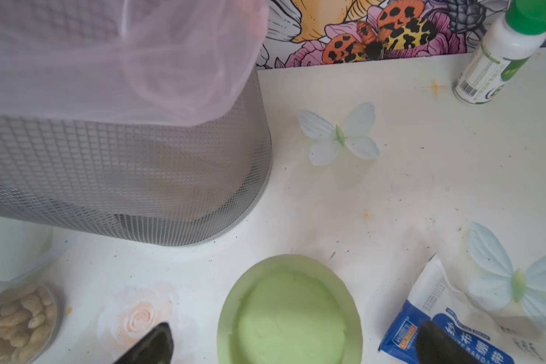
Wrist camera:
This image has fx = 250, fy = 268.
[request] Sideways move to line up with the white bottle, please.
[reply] 21.6 centimetres to the right, roughly.
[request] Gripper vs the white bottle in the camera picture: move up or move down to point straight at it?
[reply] Go up.
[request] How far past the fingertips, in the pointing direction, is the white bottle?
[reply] Something like 22.0 centimetres.
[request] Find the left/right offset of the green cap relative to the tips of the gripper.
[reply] Approximately 22.3 centimetres to the right.
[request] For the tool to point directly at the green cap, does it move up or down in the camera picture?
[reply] I'd say up.
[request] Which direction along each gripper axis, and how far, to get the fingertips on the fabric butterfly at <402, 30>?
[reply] To get to the fabric butterfly at <402, 30>: 14.4 centimetres to the right, 12.1 centimetres up and 33.1 centimetres forward.
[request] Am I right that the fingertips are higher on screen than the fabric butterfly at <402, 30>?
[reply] No.
